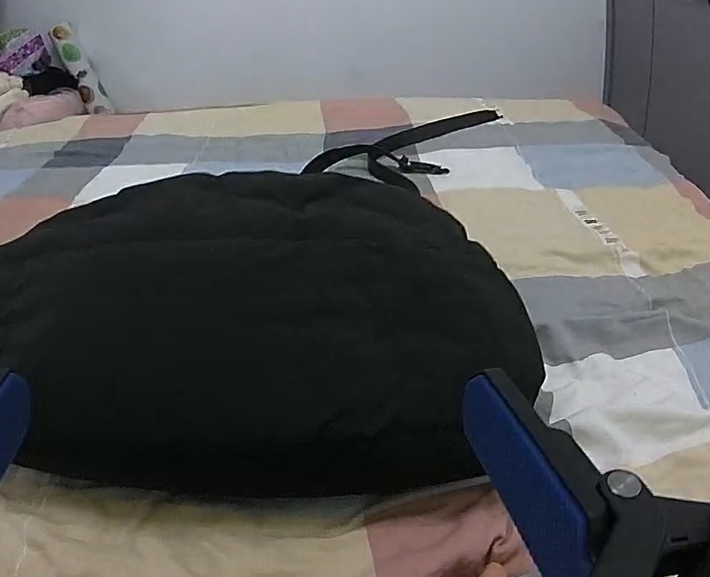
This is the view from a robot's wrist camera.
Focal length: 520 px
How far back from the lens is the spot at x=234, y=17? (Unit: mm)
1890 mm.

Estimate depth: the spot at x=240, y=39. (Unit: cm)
194.8 cm.

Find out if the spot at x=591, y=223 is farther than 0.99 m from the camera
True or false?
False.

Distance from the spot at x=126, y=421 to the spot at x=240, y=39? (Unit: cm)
201.7 cm.

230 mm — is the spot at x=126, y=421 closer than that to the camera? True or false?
False.

